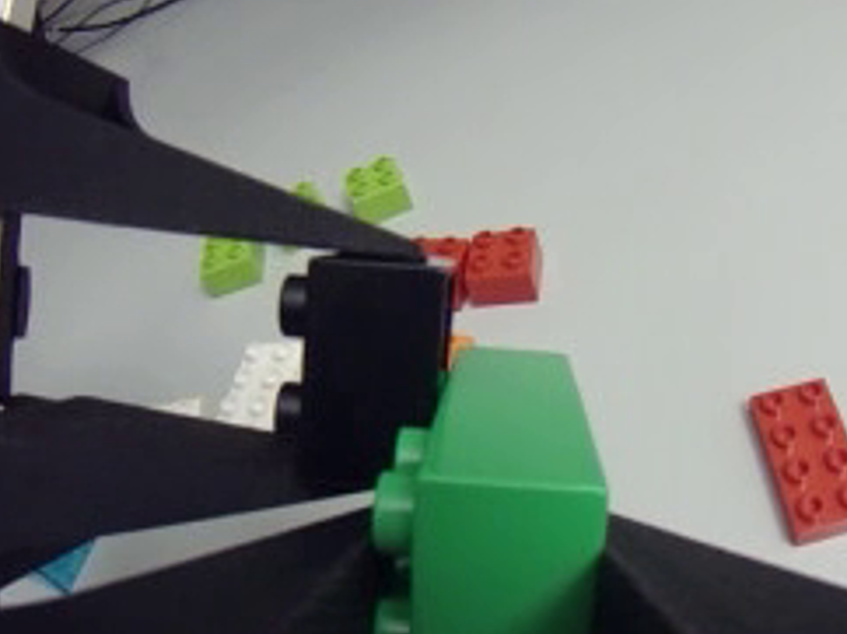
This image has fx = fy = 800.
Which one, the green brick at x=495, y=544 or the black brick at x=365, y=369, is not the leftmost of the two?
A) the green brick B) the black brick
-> A
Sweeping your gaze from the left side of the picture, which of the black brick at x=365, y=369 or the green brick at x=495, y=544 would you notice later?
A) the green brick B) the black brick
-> A
